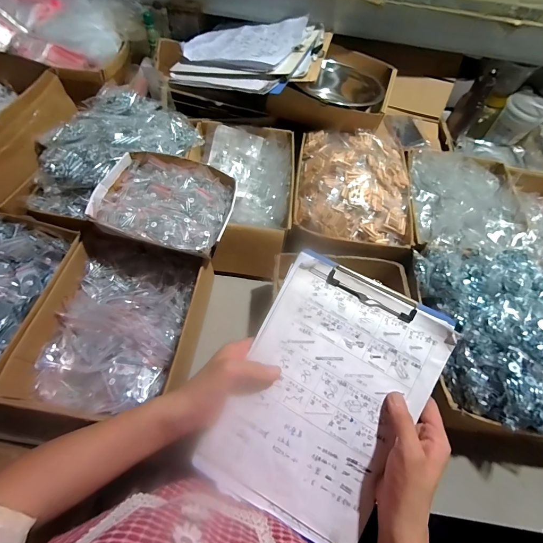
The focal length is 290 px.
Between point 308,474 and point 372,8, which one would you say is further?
point 372,8

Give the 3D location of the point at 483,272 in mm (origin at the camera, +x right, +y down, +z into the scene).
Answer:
(374, 0, 524)

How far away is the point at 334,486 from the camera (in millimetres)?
359

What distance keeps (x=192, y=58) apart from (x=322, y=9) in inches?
13.55

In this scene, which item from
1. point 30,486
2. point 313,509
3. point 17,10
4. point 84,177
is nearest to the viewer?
point 30,486

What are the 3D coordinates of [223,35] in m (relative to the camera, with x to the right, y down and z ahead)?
(-0.129, -0.632, 0.763)

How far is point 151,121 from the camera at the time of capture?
2.105 ft

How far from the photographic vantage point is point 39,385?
0.50 metres

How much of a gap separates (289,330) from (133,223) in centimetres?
35.3

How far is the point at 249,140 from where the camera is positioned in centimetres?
73.8

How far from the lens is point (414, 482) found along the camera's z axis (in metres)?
0.31

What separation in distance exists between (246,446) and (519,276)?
1.624 feet

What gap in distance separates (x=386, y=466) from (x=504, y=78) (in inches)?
42.99

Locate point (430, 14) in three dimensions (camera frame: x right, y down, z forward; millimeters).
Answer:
(381, -620, 689)

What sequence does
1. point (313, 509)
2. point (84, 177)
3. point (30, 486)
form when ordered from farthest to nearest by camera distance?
point (84, 177) > point (313, 509) > point (30, 486)

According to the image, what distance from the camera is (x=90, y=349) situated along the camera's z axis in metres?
0.52

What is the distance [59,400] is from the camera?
49.6cm

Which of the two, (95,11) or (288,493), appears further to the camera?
(95,11)

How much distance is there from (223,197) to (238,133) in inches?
9.66

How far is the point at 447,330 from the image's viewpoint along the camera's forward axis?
0.36 meters

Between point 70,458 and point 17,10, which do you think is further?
point 17,10

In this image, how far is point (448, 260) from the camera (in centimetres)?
53.7

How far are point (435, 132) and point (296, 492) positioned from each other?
90.4 cm
